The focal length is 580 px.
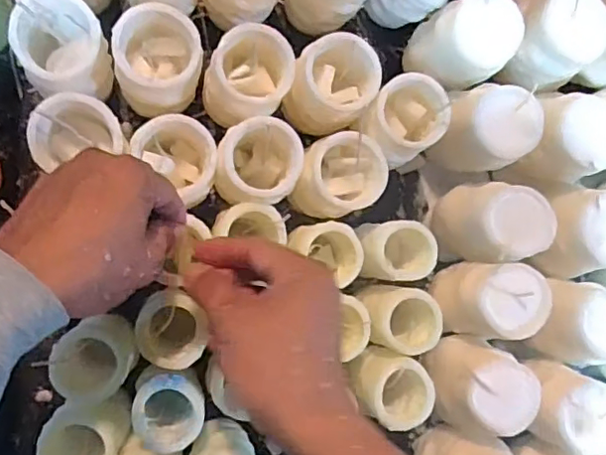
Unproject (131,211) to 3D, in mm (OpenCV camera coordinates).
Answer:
(-93, -9, 313)

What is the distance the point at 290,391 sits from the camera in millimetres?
299

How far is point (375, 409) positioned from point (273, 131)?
220mm

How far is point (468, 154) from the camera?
0.485 meters

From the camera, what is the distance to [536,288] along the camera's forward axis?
0.460 meters

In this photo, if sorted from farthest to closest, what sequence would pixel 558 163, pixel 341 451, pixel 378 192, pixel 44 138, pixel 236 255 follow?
pixel 558 163, pixel 378 192, pixel 44 138, pixel 236 255, pixel 341 451

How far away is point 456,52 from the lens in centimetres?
46.2

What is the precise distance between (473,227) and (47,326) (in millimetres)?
329

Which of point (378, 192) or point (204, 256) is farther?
point (378, 192)

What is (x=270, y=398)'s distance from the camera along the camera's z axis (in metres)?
0.301

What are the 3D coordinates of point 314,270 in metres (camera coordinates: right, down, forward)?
(0.007, 0.024, 0.326)

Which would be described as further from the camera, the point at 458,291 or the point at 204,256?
the point at 458,291

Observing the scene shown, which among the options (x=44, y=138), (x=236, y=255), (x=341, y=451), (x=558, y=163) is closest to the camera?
(x=341, y=451)

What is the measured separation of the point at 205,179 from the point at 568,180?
0.308 m

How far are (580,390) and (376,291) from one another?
0.591 feet

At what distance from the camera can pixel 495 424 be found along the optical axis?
44.4 centimetres

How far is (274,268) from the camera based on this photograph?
0.339 m

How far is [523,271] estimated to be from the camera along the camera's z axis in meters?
0.461

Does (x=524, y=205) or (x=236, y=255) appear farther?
(x=524, y=205)

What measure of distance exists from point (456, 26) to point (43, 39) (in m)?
0.313

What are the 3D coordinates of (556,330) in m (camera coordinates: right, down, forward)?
(0.221, 0.089, 0.497)

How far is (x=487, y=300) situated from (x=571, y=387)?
0.102 m

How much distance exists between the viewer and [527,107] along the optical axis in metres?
0.463
